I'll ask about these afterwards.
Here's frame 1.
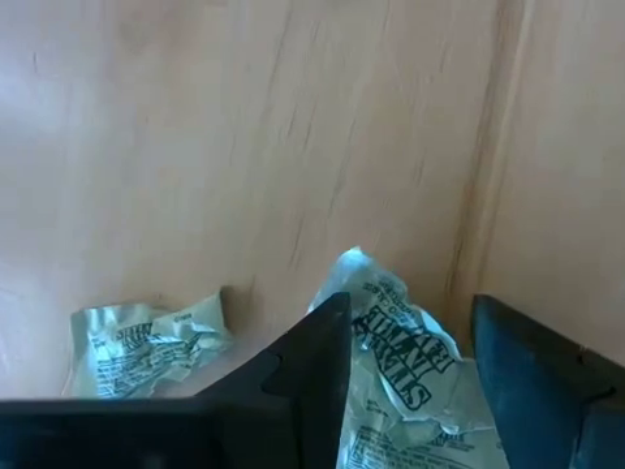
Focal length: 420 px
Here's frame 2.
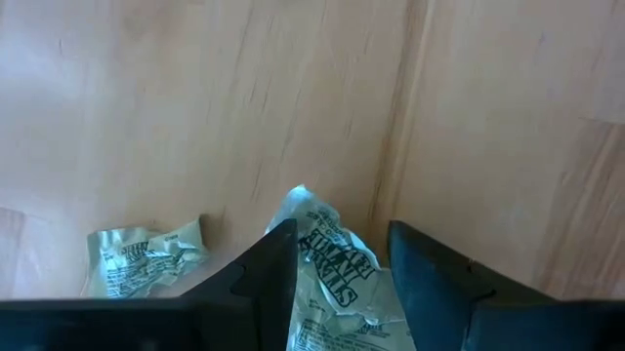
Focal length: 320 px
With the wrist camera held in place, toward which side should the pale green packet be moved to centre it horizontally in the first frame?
right
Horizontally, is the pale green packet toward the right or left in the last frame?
left
